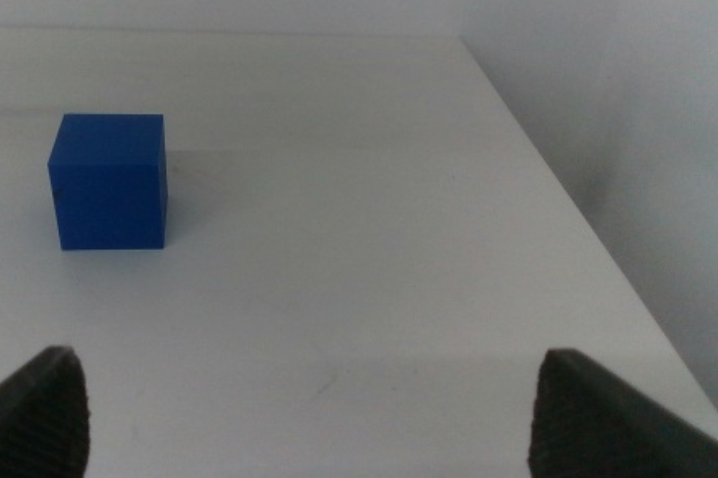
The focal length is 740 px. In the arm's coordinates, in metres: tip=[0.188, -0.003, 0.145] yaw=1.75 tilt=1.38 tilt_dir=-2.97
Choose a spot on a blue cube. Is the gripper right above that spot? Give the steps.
Blue cube: at (106, 165)
Spot straight below the gripper: below the picture
Error right in the picture ≈ -0.084 m
Error up in the picture ≈ 0.225 m
Picture right, in the arm's axes = (cos(yaw), sin(yaw)) = (cos(1.75), sin(1.75)) = (-0.178, 0.984)
Picture up, in the arm's axes = (-sin(yaw), cos(yaw)) = (-0.984, -0.178)
Move = error right * picture right + error up * picture up = -0.084 * (-0.178, 0.984) + 0.225 * (-0.984, -0.178) = (-0.206, -0.123) m
Target = tip + move = (0.188, -0.003) + (-0.206, -0.123) = (-0.018, -0.126) m
Length of the move = sqrt((-0.206)^2 + (-0.123)^2) = 0.240 m
Lined up (within 0.02 m)? 0.240 >= 0.02, so no
